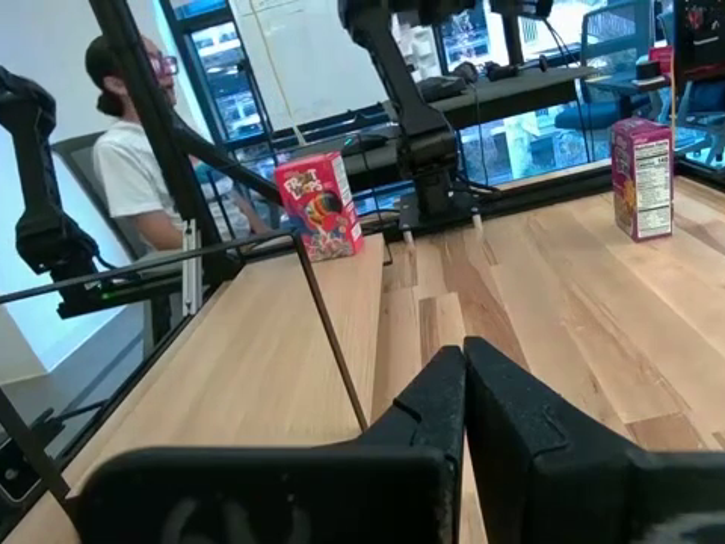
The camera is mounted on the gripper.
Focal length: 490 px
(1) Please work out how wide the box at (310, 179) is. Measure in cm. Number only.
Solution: 8.1
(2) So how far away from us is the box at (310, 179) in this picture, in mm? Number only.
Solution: 572
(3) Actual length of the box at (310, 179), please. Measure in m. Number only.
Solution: 0.126
